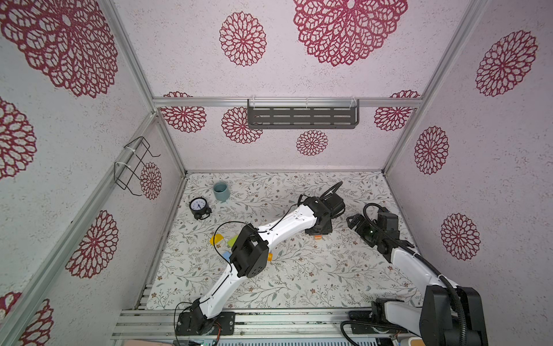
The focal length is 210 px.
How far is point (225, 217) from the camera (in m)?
1.046
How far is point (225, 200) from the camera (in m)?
1.102
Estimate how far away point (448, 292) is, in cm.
45.0
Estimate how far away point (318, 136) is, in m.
1.119
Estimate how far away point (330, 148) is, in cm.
118.1
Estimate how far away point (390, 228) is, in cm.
68.4
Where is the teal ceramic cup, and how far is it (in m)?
(221, 192), 1.058 m
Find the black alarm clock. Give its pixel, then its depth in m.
(199, 206), 1.050 m
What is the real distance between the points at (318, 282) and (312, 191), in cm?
47.5
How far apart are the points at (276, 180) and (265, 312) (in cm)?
65.7
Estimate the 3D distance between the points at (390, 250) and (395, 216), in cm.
11.7
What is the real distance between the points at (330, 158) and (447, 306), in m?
0.915
